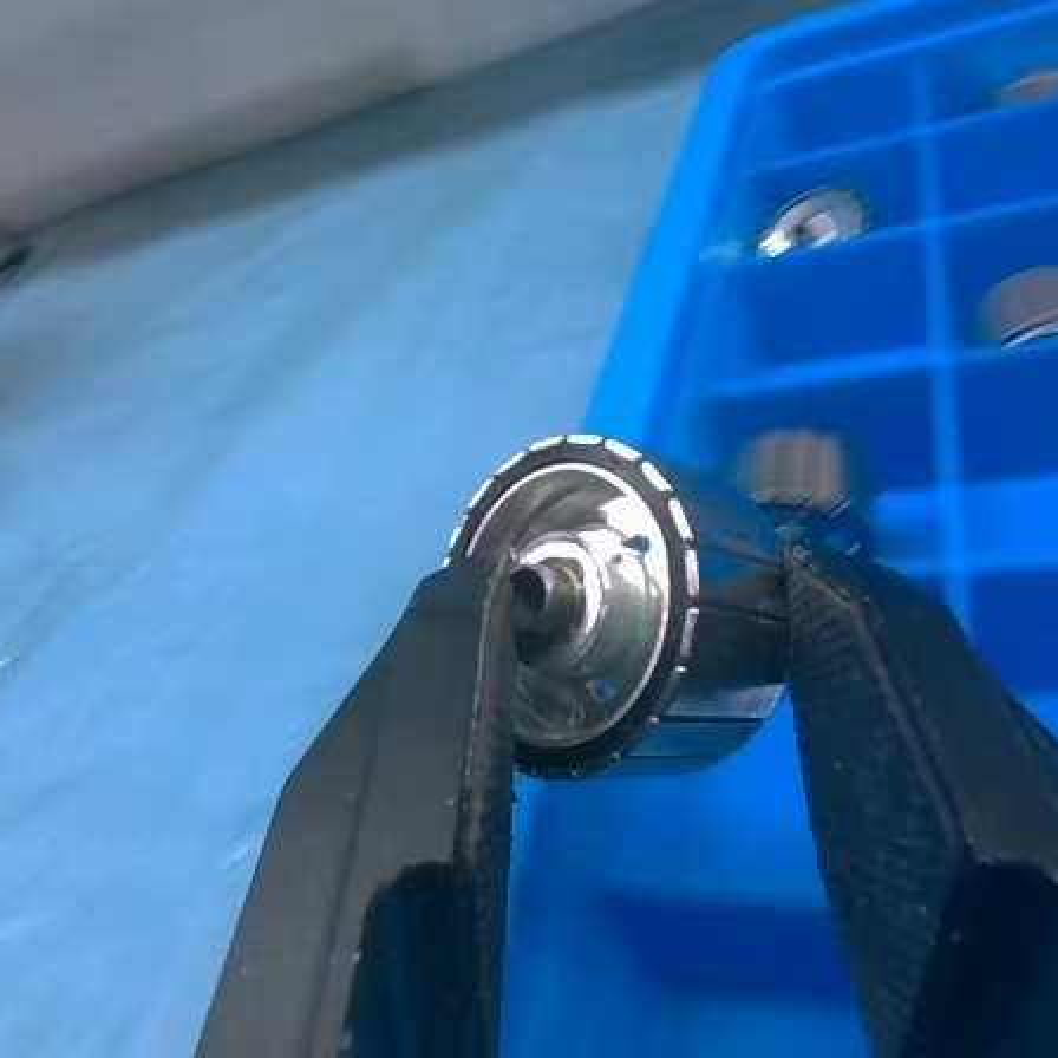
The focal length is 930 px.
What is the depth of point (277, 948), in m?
0.056
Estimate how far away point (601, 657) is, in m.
0.091
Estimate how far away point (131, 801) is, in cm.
24.9
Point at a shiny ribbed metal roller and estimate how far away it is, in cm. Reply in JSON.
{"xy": [645, 584], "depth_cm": 9.1}
